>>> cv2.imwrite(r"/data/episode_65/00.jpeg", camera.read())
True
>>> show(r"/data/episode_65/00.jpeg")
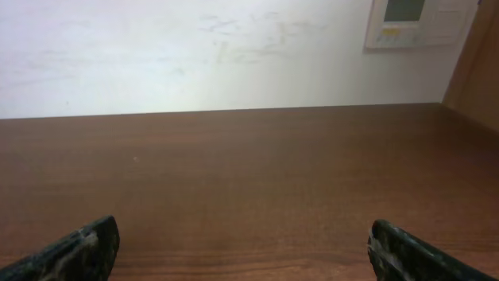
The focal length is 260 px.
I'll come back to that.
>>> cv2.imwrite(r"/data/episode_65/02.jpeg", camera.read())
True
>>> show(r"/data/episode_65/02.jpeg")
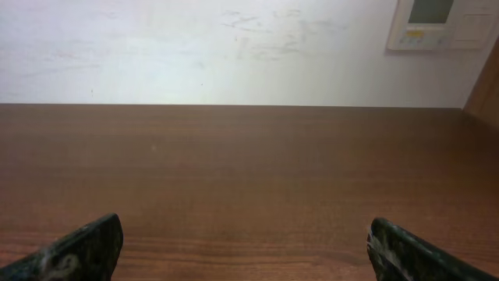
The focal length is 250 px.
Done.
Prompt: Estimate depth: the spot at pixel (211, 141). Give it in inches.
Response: roughly 18.8 in

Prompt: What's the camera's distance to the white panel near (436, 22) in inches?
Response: roughly 21.0 in

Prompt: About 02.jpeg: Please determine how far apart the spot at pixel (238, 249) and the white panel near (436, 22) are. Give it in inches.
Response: roughly 24.0 in

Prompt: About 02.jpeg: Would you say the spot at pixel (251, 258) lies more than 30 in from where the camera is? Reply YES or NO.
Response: NO

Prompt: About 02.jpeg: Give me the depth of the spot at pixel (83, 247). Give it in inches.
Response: roughly 2.8 in

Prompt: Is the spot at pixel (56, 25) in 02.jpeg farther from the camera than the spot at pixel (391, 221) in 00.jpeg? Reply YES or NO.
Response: YES

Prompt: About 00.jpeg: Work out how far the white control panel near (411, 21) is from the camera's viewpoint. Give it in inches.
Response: roughly 22.2 in

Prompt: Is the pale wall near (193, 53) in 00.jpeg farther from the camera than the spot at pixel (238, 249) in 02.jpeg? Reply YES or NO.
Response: YES

